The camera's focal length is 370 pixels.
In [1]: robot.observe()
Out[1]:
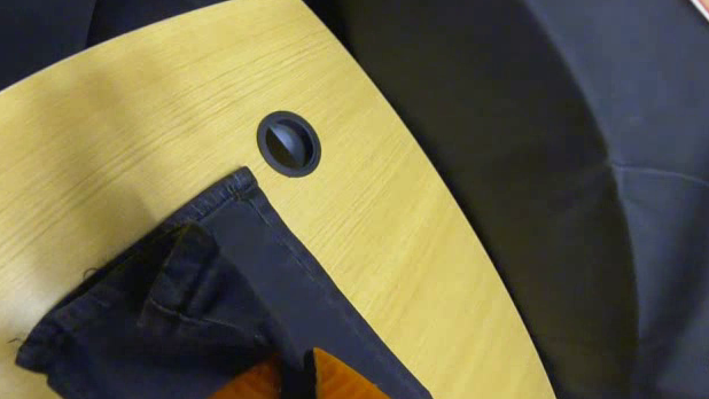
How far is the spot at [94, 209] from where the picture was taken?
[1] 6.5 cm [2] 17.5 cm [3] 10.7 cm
[2] 17.5 cm
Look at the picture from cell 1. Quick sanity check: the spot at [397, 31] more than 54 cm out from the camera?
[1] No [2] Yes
[1] No
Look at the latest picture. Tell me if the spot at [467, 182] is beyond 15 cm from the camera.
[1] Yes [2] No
[1] Yes
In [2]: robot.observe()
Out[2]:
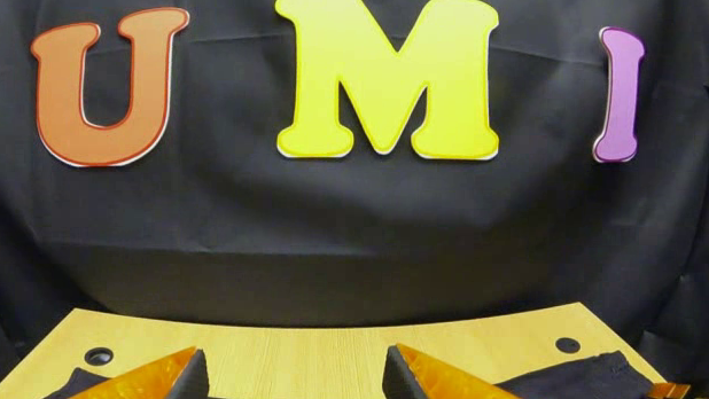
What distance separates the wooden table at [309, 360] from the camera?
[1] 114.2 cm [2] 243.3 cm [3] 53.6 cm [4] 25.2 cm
[3] 53.6 cm
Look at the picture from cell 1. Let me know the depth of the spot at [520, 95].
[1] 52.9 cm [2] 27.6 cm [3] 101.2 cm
[2] 27.6 cm
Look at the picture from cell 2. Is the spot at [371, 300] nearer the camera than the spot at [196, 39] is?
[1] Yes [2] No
[2] No
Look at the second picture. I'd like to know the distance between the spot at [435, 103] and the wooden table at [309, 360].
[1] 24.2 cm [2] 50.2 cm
[2] 50.2 cm
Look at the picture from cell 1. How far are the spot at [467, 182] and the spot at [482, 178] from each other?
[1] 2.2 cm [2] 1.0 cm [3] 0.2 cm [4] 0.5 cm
[1] 2.2 cm
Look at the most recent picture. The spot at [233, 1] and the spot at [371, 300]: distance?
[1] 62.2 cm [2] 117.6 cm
[1] 62.2 cm
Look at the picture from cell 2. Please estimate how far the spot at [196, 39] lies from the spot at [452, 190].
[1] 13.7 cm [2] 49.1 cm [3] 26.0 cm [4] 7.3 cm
[2] 49.1 cm
